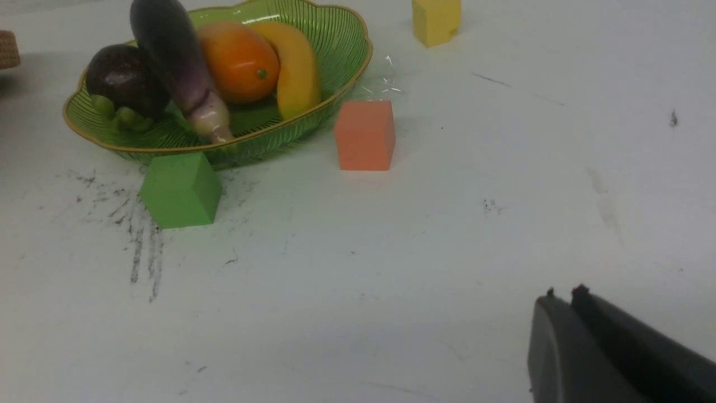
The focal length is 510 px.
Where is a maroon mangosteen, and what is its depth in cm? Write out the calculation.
Position in the image: (123, 78)
Edges: (100, 50), (146, 125)
Span in the image = sqrt((146 - 100)^2 + (125 - 50)^2) = 88 px
Actual span ≈ 6.7 cm
Depth = focal length * actual span / span in the image = 510 * 6.7 / 88 = 38.8 cm
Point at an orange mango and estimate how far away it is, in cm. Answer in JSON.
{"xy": [240, 60], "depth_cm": 39.4}
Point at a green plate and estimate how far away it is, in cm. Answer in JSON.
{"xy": [340, 44], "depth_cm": 45.9}
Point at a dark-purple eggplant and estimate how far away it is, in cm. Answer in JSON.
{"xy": [173, 61], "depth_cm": 36.2}
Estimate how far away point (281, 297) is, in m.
0.29
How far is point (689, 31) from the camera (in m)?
0.45
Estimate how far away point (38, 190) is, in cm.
39.4
